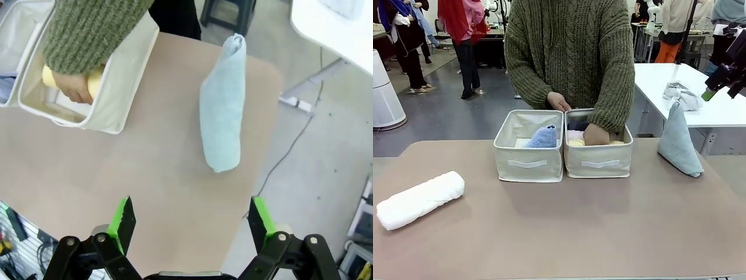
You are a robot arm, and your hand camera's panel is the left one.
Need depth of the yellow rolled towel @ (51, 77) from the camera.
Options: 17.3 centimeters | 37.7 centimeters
37.7 centimeters
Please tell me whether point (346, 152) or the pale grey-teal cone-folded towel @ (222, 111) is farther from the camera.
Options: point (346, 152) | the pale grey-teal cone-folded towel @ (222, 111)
point (346, 152)
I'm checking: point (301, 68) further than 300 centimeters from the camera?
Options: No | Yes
No
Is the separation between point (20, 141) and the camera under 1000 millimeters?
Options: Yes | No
Yes
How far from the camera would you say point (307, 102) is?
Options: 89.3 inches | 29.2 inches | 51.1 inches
51.1 inches
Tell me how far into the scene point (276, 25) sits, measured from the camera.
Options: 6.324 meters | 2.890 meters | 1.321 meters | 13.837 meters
1.321 meters
